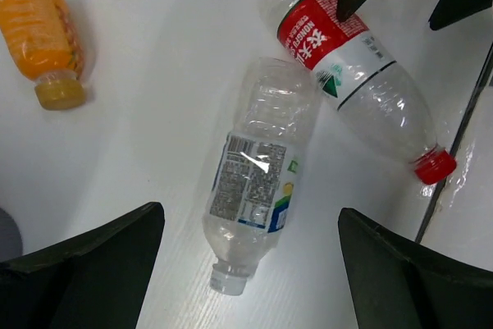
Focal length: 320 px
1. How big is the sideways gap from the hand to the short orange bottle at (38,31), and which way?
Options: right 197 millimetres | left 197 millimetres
left 197 millimetres
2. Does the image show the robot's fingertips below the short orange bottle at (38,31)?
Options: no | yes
yes
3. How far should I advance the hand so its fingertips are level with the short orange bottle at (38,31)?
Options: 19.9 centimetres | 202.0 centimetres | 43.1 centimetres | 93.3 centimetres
19.9 centimetres
